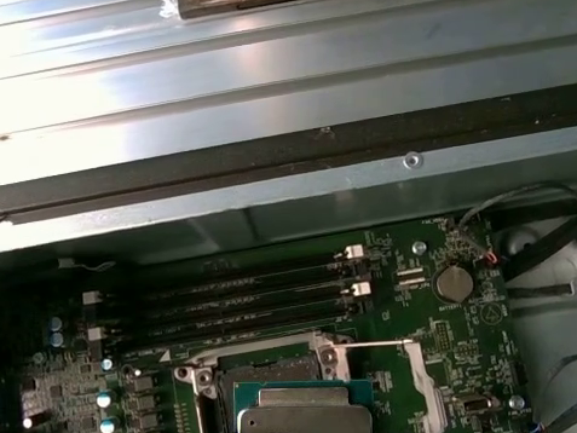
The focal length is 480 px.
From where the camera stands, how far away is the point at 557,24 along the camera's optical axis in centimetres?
32.6

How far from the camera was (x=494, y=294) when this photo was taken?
27.4 centimetres

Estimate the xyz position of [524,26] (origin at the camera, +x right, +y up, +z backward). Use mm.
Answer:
(155, 125, -327)

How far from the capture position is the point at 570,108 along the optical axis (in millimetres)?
137

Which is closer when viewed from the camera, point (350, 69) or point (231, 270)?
point (231, 270)

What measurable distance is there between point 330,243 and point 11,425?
8.24 inches

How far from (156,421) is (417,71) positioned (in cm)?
26.9

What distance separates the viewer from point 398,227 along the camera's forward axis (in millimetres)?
282

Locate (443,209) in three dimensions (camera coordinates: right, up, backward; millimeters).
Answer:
(87, 3, -272)

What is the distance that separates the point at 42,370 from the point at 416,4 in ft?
1.09

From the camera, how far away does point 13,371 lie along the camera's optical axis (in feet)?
0.87

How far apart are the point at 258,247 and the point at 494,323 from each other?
14.1 centimetres

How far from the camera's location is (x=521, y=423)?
0.25 meters

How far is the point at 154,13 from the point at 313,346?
0.24m

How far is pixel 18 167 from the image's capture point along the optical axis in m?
0.31

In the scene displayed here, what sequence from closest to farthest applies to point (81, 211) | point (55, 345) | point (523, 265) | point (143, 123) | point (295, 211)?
1. point (81, 211)
2. point (295, 211)
3. point (55, 345)
4. point (523, 265)
5. point (143, 123)

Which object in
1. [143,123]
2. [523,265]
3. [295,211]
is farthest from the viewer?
[143,123]

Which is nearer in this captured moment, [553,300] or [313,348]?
[313,348]

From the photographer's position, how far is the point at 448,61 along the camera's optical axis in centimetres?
32.3

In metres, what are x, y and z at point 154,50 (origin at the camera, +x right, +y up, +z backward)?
(-0.090, 0.111, -0.324)

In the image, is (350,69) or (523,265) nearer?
(523,265)

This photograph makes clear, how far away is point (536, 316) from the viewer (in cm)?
28.7

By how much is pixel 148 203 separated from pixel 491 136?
0.10 metres
